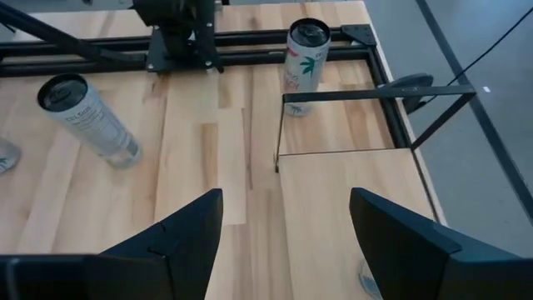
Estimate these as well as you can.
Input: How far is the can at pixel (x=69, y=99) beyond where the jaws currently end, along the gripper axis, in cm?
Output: 20.7
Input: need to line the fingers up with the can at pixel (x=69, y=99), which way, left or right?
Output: left
